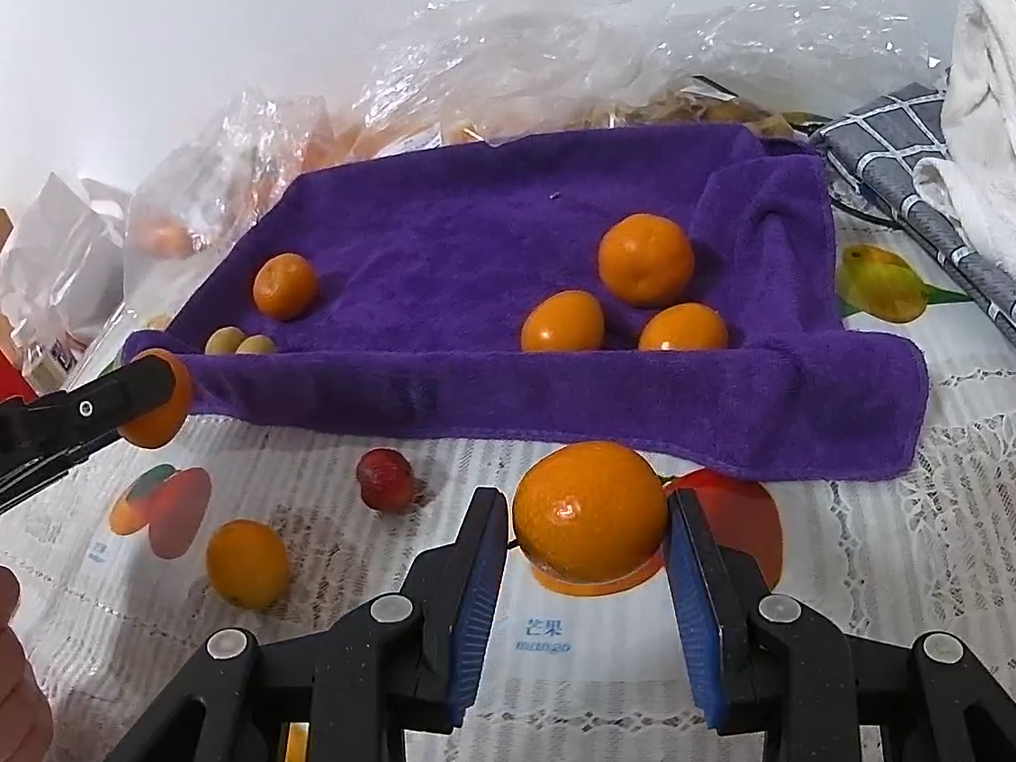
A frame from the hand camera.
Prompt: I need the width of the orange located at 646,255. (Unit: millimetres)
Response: 42 millimetres

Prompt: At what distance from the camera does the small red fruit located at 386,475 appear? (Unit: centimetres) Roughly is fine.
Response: 19 centimetres

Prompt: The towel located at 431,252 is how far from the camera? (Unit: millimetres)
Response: 319 millimetres

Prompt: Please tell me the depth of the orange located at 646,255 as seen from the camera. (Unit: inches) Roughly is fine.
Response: 9 inches

